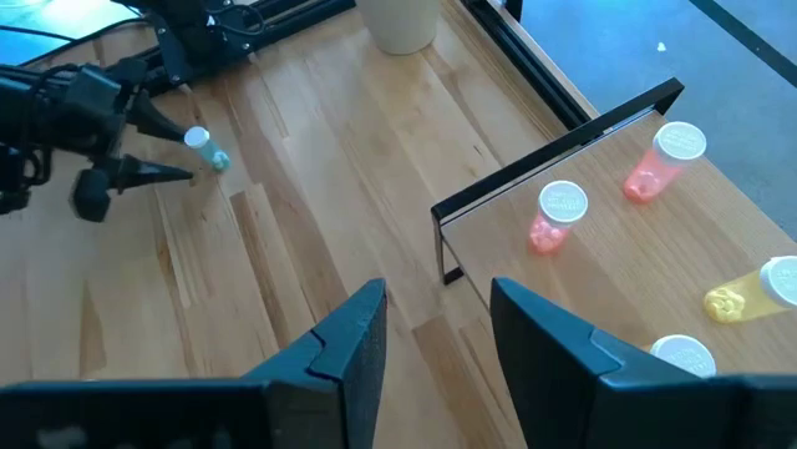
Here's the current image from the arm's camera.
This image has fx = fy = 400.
Starting a slow downward pan at the top of the picture, which would a viewer see before the other: the white cap at (679, 349) or the pink bottle at (679, 141)?
Answer: The pink bottle
For the slowest grab of the white-capped yellow bottle at (760, 294), should the gripper parked at the left or right edge of the picture be used?
Answer: Left
Looking at a transparency of this image from its reverse side, is the white-capped yellow bottle at (760, 294) to the right or left?
Answer: Left
